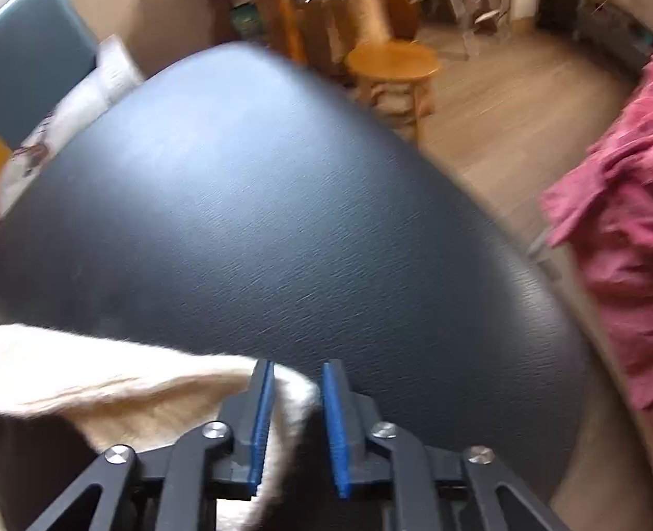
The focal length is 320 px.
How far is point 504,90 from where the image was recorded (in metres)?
0.95

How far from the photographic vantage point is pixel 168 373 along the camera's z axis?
13.6 centimetres

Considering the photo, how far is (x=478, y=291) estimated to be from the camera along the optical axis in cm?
15.9

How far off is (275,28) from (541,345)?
0.90m

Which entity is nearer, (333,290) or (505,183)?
(333,290)

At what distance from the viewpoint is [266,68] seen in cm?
28.9

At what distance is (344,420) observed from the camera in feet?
0.28

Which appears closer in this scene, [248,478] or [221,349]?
[248,478]

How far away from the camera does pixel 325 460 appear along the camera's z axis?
5.31 inches

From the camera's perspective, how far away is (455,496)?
0.06 m

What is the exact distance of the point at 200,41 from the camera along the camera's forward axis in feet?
2.99

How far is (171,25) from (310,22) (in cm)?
56.0

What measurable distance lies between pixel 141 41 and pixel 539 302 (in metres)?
1.29

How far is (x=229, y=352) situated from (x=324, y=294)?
2.41 inches

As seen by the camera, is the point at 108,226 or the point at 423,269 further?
the point at 108,226

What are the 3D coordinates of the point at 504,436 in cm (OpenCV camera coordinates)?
(9.2, 8.3, 12.6)

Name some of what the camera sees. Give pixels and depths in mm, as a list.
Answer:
- wooden stool [391, 63]: 751 mm

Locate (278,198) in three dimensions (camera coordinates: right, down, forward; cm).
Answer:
(-3.1, -4.4, 20.5)
